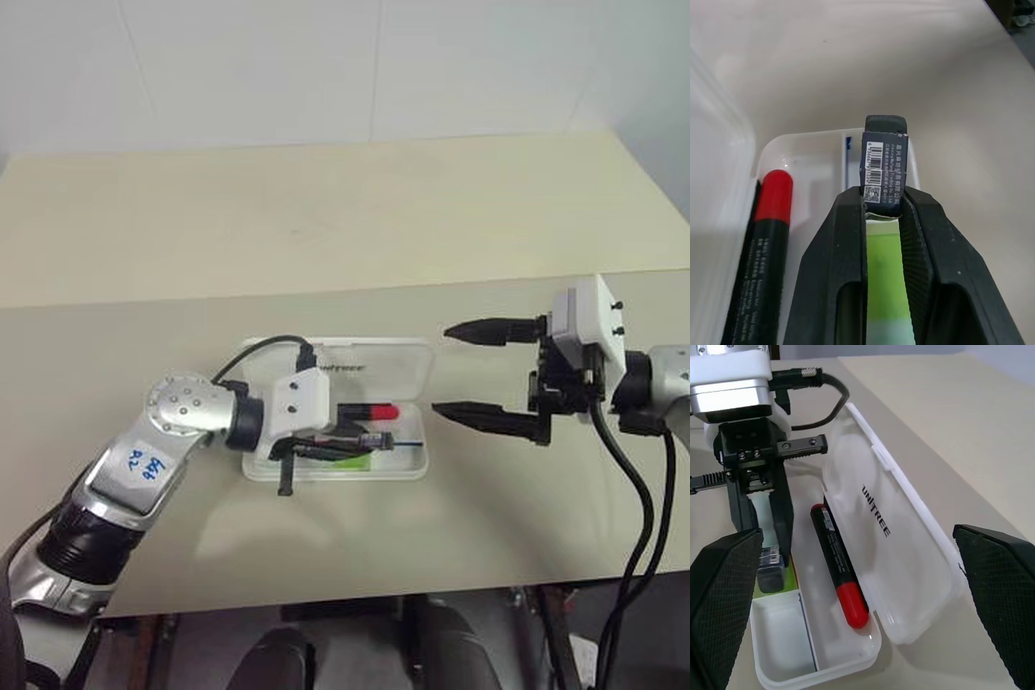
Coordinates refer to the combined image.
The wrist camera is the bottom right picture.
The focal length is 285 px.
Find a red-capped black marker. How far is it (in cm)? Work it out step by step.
Position in the image: (836, 561)
Opposite edges: (829, 569), (849, 561)
Span in pixels = √((849 − 829)² + (569 − 561)²) = 22 px
Real span ≈ 1.8 cm
Distance from the camera = focal length × real span ÷ span in pixels = 285 × 1.8 ÷ 22 = 23.3 cm
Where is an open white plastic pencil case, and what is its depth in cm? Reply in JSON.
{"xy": [910, 553], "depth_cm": 17.5}
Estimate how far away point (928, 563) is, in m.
0.157
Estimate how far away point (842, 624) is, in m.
0.205
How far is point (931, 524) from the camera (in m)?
0.150
